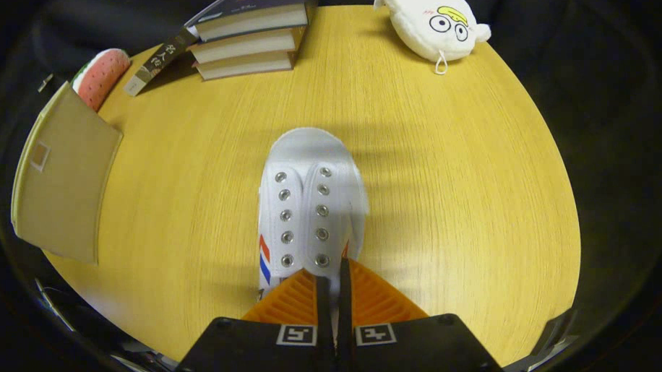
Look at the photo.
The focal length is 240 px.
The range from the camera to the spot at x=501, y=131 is 23cm.
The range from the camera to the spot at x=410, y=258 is 20cm.
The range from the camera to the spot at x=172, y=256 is 22cm.
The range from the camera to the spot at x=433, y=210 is 21cm.
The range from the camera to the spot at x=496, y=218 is 20cm.
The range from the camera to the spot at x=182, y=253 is 22cm.
